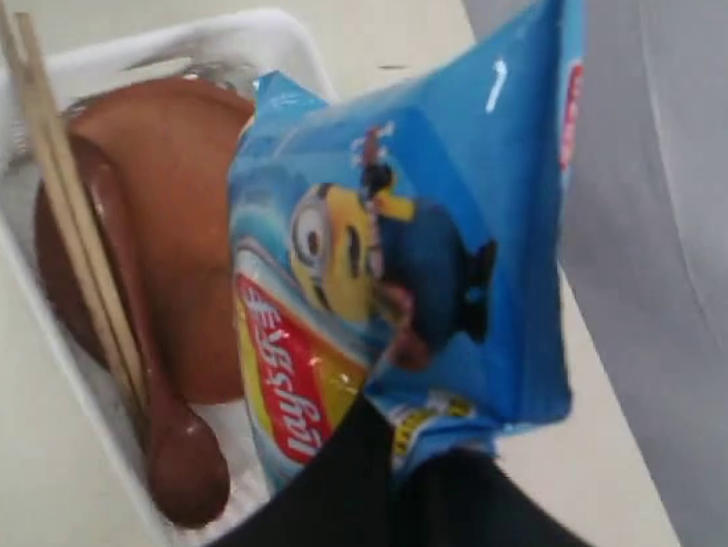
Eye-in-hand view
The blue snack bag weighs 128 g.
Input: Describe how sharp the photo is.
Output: The photo is somewhat blurry and soft, with little fine detail.
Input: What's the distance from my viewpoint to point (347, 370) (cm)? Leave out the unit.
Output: 11.2
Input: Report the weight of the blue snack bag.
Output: The blue snack bag weighs 128 g.
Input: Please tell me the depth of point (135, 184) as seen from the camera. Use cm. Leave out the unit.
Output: 28.1
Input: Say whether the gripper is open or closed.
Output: The gripper appears closed on the blue snack bag.
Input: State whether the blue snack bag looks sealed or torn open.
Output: Sealed
